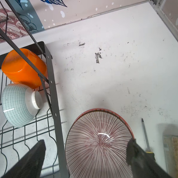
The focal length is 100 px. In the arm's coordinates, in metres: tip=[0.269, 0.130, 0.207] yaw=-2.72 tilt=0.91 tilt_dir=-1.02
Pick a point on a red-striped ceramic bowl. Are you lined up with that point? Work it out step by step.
Red-striped ceramic bowl: at (98, 138)
Where the gripper would land if lowered vertically: (93, 141)
Error right in the image: about 0.009 m
Error up in the image: about 0.004 m
Image right, in the arm's axes = (cos(yaw), sin(yaw)) = (cos(-2.72), sin(-2.72)) = (-0.912, -0.409)
Image up, in the arm's axes = (-sin(yaw), cos(yaw)) = (0.409, -0.912)
Move = error right * image right + error up * image up = 0.009 * (-0.912, -0.409) + 0.004 * (0.409, -0.912) = (-0.007, -0.007) m
Target = tip + move = (0.269, 0.130) + (-0.007, -0.007) = (0.262, 0.123) m
Length of the move = sqrt((-0.007)^2 + (-0.007)^2) = 0.010 m
Lined up (within 0.02 m)? 0.010 < 0.02, so yes
